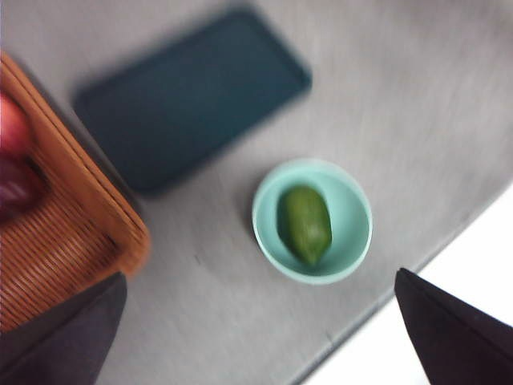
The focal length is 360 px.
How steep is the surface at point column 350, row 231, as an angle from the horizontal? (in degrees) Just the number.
57
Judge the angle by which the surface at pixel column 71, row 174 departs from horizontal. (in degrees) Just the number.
67
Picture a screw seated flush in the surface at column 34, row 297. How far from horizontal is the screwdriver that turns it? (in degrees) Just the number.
89
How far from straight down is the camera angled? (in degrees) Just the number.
20
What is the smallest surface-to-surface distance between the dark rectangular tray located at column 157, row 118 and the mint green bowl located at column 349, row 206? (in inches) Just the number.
2.5
